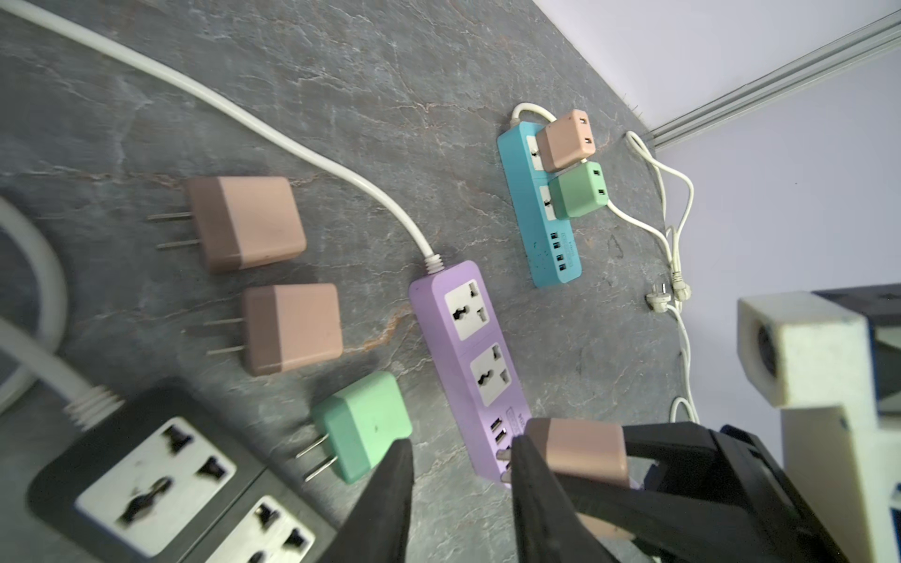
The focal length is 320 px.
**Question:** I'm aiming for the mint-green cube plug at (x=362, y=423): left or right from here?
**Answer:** Left, judging by the image.

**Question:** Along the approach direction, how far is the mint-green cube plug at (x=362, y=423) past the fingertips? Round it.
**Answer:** About 6 cm along the axis.

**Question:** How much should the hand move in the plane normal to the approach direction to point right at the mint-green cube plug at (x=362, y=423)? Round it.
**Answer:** The gripper should go 5 cm left and 6 cm down.

